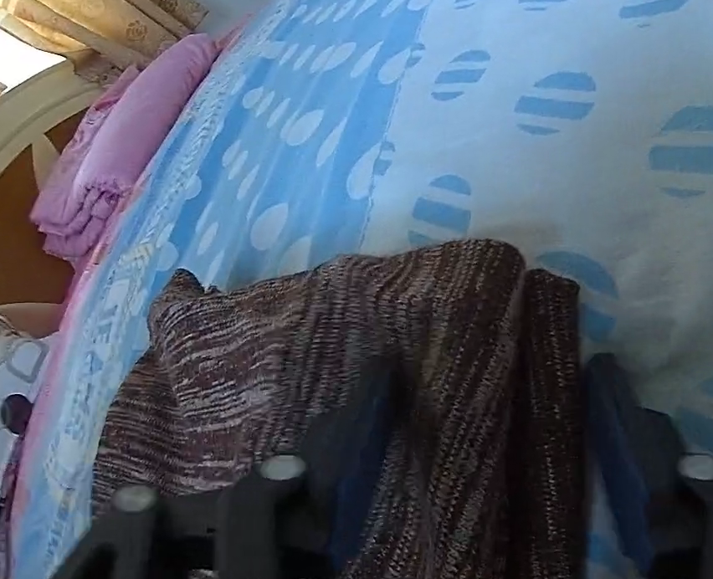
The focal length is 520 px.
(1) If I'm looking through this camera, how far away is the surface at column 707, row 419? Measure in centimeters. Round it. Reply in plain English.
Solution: The depth of the surface at column 707, row 419 is 8 centimeters.
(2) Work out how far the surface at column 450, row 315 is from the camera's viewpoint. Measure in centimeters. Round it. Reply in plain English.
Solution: The estimated depth of the surface at column 450, row 315 from the camera is 11 centimeters.
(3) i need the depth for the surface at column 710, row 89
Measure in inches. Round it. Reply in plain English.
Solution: The surface at column 710, row 89 is at a depth of 4 inches.
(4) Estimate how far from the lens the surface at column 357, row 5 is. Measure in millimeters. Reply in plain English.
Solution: From where the picture was taken, the surface at column 357, row 5 is about 409 millimeters away.
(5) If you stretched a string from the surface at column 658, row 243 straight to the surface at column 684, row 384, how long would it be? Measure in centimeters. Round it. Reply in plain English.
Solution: As the crow flies, the surface at column 658, row 243 to the surface at column 684, row 384 is 4 centimeters.
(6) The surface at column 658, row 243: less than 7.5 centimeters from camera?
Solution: No
